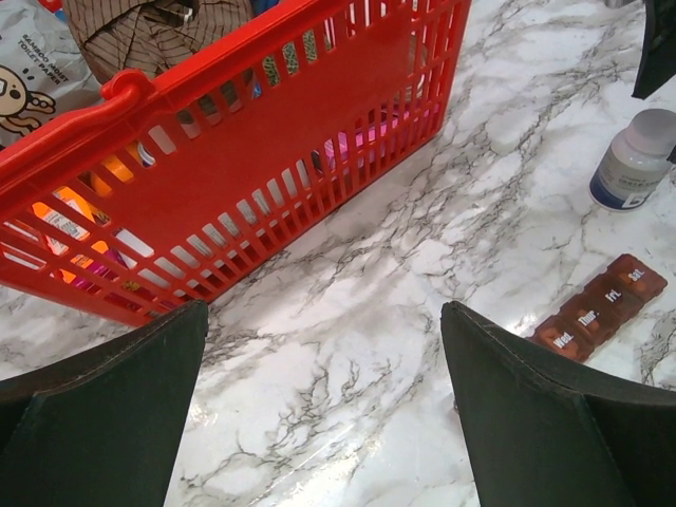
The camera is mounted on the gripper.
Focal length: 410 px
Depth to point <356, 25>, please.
27.7 cm

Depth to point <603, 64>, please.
48.8 cm

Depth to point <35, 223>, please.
22.6 cm

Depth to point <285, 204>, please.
37.4 cm

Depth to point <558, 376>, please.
8.0 cm

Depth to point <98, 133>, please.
20.7 cm

